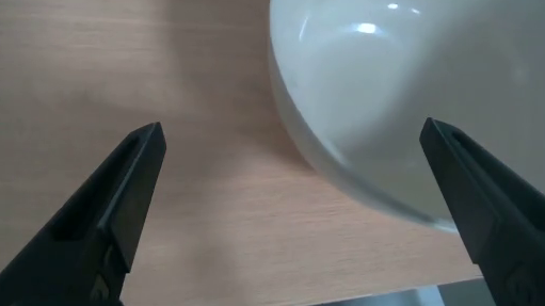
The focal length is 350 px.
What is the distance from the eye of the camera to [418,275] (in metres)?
0.182

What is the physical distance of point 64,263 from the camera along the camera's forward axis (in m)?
0.070

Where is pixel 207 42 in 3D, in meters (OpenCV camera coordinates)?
(-0.035, -0.060, 0.188)

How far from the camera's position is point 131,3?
18.3 cm

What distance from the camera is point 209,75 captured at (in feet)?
0.606

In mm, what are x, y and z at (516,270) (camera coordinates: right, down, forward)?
(56, 27, 80)

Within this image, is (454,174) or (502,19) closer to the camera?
(454,174)

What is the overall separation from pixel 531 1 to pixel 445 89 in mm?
53

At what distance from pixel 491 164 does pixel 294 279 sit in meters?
0.105

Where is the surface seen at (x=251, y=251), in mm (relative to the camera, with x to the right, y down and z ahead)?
(-10, 48, 170)

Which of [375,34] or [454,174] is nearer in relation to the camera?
[454,174]

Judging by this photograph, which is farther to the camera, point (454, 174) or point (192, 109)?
point (192, 109)

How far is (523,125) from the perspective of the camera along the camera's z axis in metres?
0.164

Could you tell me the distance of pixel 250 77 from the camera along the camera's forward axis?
189 mm

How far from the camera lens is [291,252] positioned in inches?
6.80

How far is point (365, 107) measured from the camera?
0.194m

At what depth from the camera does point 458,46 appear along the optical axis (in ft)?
0.613

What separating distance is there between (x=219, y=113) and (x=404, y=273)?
0.415 ft

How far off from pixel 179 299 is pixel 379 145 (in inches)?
4.95

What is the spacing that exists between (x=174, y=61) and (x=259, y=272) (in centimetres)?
11.6

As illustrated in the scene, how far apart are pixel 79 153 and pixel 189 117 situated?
5.4 cm
